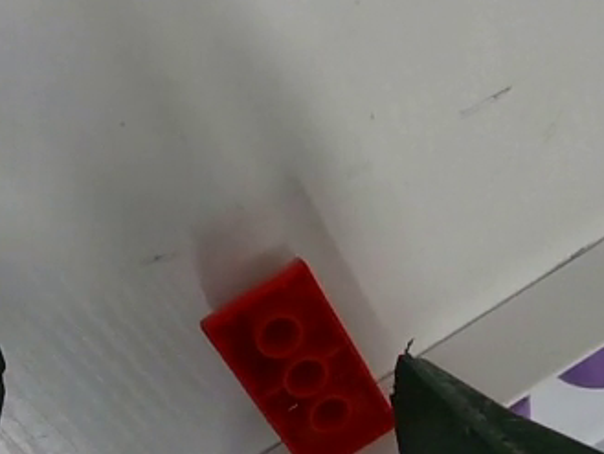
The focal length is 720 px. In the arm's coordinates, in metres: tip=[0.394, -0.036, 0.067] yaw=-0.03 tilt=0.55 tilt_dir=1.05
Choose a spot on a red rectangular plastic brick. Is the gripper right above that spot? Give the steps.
Red rectangular plastic brick: pixel (281, 337)
Where the gripper would land: (144, 268)
Gap right in the picture ≈ 0.033 m
Gap up in the picture ≈ -0.015 m
Picture right, in the arm's axes = (cos(yaw), sin(yaw)) = (cos(-0.03), sin(-0.03)) = (1.000, -0.030)
Picture up, in the arm's axes = (-sin(yaw), cos(yaw)) = (0.030, 1.000)
Move = gap right × picture right + gap up × picture up = 0.033 × (1.000, -0.030) + (-0.015) × (0.030, 1.000) = (0.033, -0.016) m
Goal = tip + move = (0.394, -0.036) + (0.033, -0.016) = (0.427, -0.052) m
Length of the move = √(0.033² + (-0.016)²) = 0.037 m
Lined up (within 0.02 m)? 0.037 ≥ 0.02, so no
